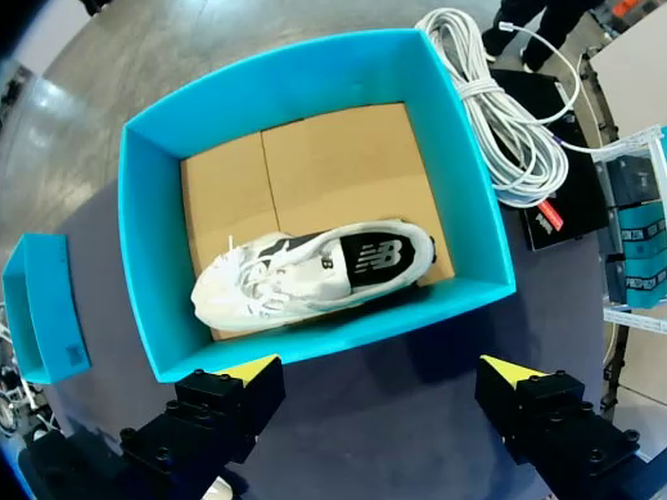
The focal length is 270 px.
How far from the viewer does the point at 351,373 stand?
1.126ft

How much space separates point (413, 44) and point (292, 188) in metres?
0.24

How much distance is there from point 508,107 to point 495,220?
8.47 inches

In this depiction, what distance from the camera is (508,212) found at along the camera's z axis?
33.7cm

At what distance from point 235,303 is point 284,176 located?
7.07 inches

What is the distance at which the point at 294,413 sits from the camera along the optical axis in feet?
1.14

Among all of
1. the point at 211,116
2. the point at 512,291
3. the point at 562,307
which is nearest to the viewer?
the point at 512,291

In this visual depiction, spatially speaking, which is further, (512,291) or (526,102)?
(526,102)

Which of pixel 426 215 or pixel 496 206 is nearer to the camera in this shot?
pixel 496 206

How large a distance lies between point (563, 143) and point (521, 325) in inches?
11.04

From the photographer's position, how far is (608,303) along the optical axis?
31.17 inches

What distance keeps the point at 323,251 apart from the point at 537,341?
368mm

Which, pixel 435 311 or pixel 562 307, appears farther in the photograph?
pixel 562 307

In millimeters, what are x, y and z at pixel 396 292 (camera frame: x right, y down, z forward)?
(83, 57, 350)

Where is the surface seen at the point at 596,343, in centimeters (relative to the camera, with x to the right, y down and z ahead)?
(50.1, 18.2, 31.1)

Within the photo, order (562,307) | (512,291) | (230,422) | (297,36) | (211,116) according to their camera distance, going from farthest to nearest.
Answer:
(297,36), (562,307), (211,116), (512,291), (230,422)

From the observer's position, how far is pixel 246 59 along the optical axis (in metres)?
0.23

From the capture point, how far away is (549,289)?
32.5 centimetres

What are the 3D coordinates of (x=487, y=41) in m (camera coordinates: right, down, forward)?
(0.248, -0.380, 0.315)

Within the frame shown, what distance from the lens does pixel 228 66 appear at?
0.751ft

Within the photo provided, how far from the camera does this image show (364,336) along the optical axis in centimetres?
20.8

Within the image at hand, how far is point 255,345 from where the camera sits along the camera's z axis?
283 millimetres

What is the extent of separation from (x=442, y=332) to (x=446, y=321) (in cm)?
1.5
